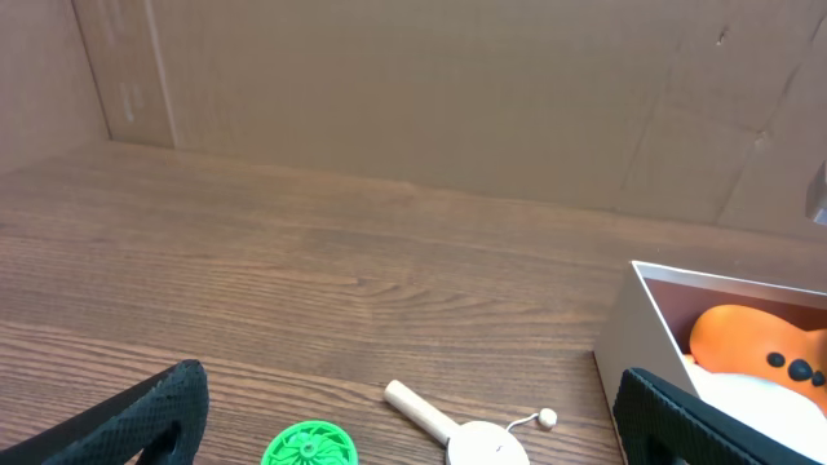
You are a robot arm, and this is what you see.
Reading the photo row by row from the bottom, which of the orange toy or the green disc would you reach first?
the green disc
When the green disc and the orange toy are slid together sideways, which edge of the orange toy makes contact, right or left?
left
To look directly at the orange toy, should a person facing the camera head-on turn left or right?
left
To push the green disc away from the gripper, which side of it should your hand go on, left or right, as seen from the camera?
right
